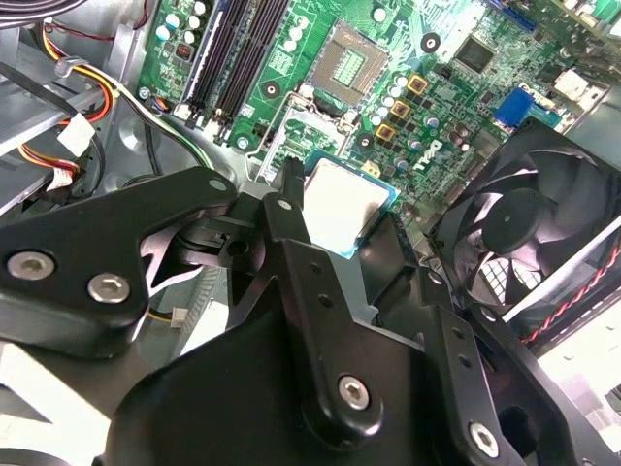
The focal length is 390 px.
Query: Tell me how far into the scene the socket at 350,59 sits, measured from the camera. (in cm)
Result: 24.4 centimeters
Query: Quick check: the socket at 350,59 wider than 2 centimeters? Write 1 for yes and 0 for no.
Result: 1
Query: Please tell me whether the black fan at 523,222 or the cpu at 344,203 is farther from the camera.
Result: the black fan
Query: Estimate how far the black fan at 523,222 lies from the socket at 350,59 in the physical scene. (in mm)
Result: 143 millimeters
